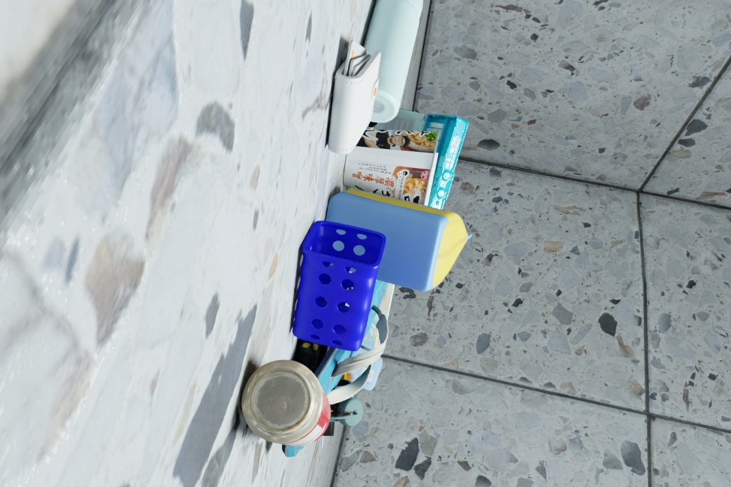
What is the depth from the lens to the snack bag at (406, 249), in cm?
86.8
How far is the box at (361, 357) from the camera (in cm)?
101.4
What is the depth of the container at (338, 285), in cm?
70.2
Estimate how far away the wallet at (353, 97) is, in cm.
69.7
